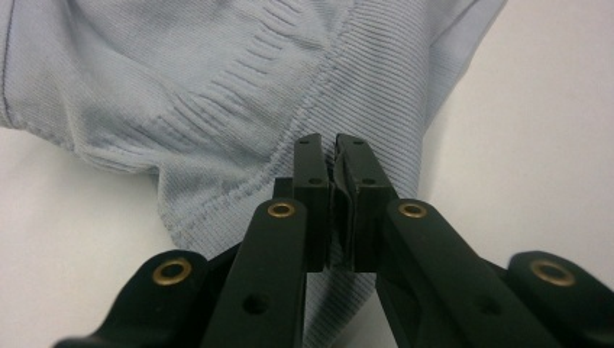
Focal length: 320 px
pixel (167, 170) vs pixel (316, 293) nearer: pixel (316, 293)
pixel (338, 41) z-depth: 12.4 cm
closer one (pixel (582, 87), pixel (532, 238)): pixel (532, 238)
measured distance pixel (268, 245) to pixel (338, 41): 9.3 cm
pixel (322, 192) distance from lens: 8.2 cm
